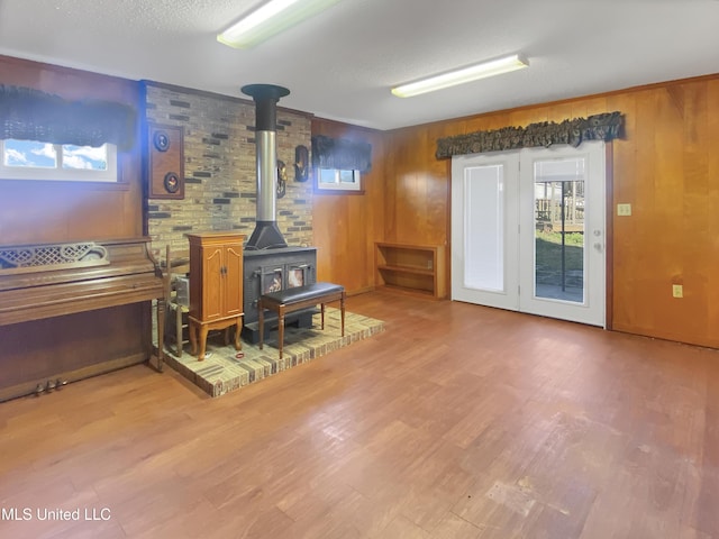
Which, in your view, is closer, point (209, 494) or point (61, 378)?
point (209, 494)

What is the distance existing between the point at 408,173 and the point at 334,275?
6.07 ft

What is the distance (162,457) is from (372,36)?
9.29ft

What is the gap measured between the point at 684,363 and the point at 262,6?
13.4 feet

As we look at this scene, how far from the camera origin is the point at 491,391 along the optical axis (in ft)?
9.73

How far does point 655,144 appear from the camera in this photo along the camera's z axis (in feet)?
13.1

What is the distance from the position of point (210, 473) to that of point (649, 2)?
11.4 ft

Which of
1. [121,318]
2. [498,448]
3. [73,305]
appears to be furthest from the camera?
[121,318]

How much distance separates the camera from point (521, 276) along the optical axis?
16.7 feet

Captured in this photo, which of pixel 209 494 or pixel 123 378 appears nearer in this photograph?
pixel 209 494

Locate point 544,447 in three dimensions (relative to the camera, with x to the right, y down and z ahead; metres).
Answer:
(0.99, 0.96, 2.28)

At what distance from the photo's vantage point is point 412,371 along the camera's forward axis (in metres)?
3.35

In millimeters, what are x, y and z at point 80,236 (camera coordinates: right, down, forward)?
(-2271, -270, 3453)

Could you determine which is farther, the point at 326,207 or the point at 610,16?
the point at 326,207

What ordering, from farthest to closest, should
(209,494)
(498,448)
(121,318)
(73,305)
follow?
(121,318), (73,305), (498,448), (209,494)

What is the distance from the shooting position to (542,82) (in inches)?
154

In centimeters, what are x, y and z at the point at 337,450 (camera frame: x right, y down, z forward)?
(-12, 97, 227)

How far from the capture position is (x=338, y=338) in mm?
3934

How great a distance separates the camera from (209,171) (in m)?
4.20

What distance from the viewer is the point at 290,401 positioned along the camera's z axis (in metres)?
2.85

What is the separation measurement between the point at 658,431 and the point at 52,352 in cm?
408

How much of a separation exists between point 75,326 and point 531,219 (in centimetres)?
463

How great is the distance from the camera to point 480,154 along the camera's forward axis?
532 cm
